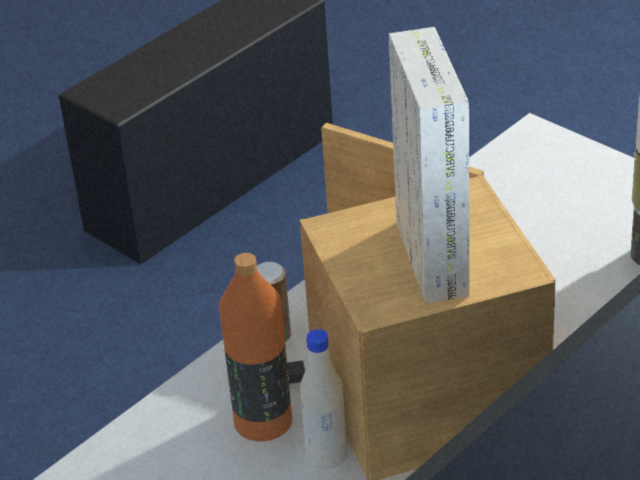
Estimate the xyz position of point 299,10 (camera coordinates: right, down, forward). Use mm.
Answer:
(-48, -543, 4004)

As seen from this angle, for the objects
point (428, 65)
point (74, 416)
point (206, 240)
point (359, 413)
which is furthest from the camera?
point (206, 240)

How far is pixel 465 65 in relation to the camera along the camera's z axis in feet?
14.763

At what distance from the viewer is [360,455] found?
2.429 metres

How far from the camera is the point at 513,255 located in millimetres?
2351

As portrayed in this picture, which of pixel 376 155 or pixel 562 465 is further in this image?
pixel 376 155

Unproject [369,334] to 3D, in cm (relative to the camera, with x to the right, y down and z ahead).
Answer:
(6.6, 12.6, 225.1)

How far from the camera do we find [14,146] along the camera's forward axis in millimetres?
4329

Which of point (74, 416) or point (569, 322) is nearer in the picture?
point (569, 322)

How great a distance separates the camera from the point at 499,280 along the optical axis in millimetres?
2311

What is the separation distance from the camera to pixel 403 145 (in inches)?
88.71

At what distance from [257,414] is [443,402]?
0.281 metres

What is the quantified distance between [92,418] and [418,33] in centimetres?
157.9

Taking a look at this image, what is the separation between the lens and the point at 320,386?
2.355m

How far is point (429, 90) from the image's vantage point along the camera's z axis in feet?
6.943

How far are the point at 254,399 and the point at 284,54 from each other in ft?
5.571

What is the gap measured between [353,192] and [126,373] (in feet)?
3.716

